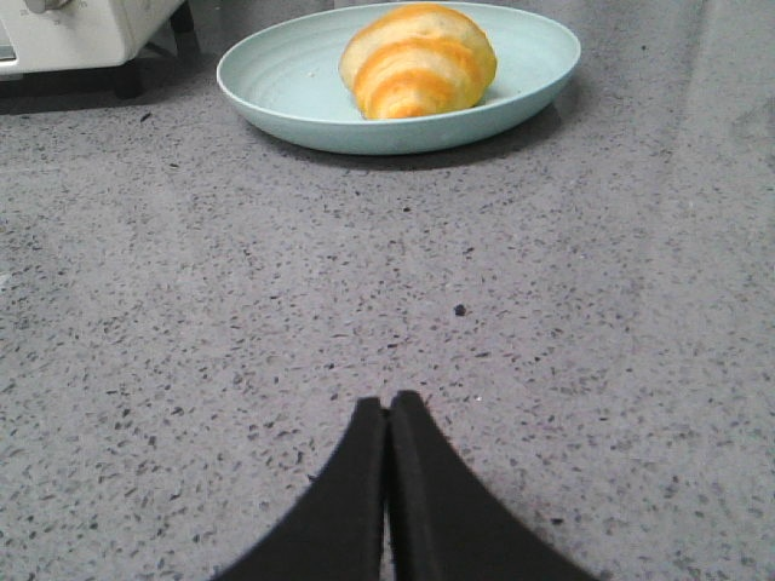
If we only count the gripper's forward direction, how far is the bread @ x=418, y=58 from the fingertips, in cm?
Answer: 21.0 centimetres
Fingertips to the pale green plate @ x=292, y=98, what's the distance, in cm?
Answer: 28.1 centimetres
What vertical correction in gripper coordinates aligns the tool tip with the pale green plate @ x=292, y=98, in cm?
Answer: up 4.7 centimetres
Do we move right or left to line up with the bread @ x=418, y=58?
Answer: right
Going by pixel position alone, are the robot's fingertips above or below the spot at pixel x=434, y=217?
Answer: below
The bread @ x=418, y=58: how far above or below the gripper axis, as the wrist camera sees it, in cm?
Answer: up 6.9 centimetres
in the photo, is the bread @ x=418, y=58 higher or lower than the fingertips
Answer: higher
